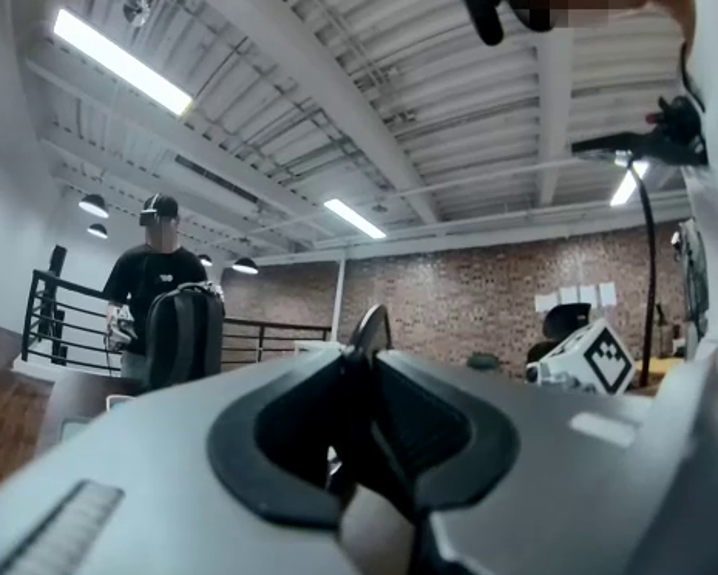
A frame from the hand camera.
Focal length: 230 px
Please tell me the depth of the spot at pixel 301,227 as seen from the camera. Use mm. 4544 millimetres
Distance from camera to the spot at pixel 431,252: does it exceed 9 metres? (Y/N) N
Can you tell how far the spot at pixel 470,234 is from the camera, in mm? 3567 millimetres
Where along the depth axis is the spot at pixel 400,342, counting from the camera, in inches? 154.4 inches
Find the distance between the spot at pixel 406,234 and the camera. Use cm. 389.6 centimetres
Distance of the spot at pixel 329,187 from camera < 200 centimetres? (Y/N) N
